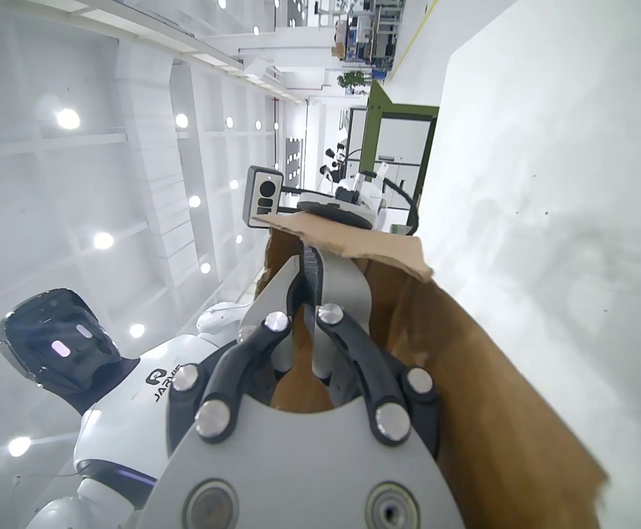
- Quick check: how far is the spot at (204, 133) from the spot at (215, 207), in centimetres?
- Estimated: 120.9 centimetres.
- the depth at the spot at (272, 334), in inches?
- I'd say 3.2 inches.
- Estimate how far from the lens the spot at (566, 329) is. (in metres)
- I'd say 0.194 metres.
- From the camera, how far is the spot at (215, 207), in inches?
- Its depth is about 166.2 inches.
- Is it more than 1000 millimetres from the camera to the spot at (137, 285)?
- Yep
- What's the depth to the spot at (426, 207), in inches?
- About 22.7 inches from the camera.
